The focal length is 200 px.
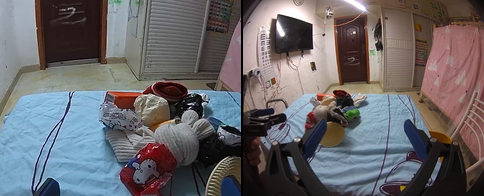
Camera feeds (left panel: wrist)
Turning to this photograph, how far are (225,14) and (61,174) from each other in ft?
8.382

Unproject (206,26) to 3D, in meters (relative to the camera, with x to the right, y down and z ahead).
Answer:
(0.989, -0.872, 2.041)

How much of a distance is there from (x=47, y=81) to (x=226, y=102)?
2.116m

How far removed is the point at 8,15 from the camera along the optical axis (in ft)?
6.029

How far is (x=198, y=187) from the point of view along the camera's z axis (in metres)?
0.208

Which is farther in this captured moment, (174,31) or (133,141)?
(174,31)

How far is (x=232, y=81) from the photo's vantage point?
1602 millimetres

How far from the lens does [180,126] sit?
0.227 m

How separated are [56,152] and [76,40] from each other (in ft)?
7.955

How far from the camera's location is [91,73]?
2.362 m

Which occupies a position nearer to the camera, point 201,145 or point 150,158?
point 150,158

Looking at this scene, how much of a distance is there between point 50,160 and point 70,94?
17.3 centimetres

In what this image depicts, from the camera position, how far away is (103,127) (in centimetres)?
30.7

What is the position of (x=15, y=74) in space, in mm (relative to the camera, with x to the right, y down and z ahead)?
(-1307, -324, 2153)

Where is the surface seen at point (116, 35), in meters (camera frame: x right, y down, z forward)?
(-0.070, -0.843, 2.525)

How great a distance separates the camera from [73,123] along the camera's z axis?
1.023 feet

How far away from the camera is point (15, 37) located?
7.147 feet

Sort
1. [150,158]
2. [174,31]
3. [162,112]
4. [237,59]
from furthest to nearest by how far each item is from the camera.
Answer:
[174,31], [237,59], [162,112], [150,158]

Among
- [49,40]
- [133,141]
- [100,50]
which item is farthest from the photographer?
[100,50]

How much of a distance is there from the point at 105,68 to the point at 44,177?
7.681ft

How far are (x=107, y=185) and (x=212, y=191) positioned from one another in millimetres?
121

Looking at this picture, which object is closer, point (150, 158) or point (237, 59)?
point (150, 158)

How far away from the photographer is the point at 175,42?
6.807ft
